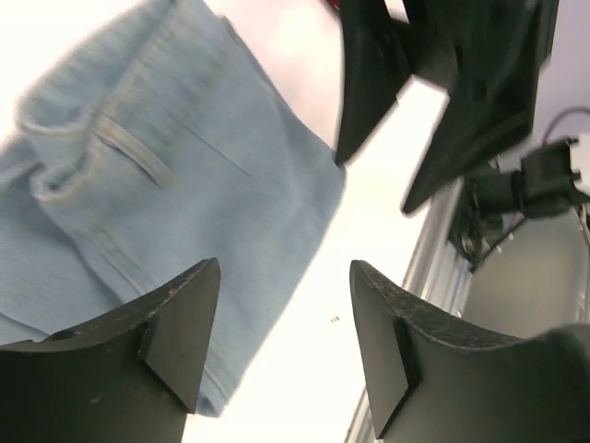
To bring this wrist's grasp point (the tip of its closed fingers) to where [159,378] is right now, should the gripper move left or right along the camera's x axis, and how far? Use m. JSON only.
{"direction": "left", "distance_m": 0.028}

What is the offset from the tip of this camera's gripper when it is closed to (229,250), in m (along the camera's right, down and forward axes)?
(-0.045, 0.006, 0.122)

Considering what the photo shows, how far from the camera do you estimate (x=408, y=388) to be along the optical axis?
7.4 centimetres

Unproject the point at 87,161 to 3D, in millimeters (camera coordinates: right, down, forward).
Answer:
(-128, -37, 219)

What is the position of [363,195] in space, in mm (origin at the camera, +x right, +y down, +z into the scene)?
(73, -28, 385)

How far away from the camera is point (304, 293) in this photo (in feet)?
1.05

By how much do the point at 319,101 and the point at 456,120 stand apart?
0.21m

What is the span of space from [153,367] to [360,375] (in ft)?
1.02

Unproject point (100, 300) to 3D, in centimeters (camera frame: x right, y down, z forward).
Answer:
(-11.8, 4.8, 21.6)

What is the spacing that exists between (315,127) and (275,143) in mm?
58

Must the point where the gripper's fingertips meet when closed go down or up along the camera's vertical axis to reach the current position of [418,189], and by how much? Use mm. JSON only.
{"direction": "up", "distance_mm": 33}

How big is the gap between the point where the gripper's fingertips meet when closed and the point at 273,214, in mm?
154

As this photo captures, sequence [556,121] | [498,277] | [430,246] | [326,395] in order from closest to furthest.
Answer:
[326,395] → [430,246] → [498,277] → [556,121]

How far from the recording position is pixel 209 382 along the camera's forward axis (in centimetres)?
24.5

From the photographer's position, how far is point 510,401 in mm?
45

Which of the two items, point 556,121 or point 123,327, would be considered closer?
point 123,327

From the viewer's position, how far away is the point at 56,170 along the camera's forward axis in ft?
0.68

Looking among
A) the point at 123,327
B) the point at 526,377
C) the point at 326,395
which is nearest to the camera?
the point at 526,377

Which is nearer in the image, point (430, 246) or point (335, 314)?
point (335, 314)

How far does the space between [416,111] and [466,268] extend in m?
0.23

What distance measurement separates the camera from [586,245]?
874mm

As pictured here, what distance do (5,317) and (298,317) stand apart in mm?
203

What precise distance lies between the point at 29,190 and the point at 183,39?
15.3 centimetres

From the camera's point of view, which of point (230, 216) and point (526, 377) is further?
point (230, 216)

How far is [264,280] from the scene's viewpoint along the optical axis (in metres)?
0.29

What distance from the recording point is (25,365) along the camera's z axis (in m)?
0.04

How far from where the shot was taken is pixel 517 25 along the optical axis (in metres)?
0.13
